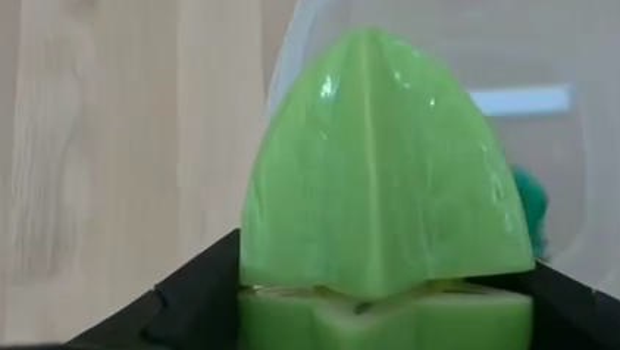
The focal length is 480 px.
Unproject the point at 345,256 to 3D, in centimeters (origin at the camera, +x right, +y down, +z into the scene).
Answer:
(0.6, 1.3, 7.8)

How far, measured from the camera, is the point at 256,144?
0.774 feet

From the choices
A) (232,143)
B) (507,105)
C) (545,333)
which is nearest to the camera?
(545,333)

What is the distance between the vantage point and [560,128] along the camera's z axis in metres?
0.212

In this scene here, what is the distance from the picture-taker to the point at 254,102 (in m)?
0.240

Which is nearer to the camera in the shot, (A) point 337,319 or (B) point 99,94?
(A) point 337,319

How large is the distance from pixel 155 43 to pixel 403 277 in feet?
0.729

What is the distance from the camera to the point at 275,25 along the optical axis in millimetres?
246

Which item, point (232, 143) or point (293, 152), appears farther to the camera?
point (232, 143)

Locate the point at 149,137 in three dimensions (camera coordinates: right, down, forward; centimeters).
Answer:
(-8.3, -1.9, 24.6)

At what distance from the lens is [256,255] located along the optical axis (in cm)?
8.4

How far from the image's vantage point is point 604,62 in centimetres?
21.5

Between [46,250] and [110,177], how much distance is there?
5.0cm

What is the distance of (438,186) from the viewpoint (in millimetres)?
79

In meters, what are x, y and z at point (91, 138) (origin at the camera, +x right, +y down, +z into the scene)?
(-0.114, -0.019, 0.252)

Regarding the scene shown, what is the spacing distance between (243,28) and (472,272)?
204mm

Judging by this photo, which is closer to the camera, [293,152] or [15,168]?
[293,152]

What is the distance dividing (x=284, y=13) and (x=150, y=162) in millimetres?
103

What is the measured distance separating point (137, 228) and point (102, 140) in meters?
0.052

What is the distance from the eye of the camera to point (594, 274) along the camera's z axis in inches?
7.83

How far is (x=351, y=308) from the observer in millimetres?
76

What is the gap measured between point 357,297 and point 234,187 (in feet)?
0.540

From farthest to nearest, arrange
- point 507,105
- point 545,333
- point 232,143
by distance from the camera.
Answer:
point 232,143 > point 507,105 > point 545,333
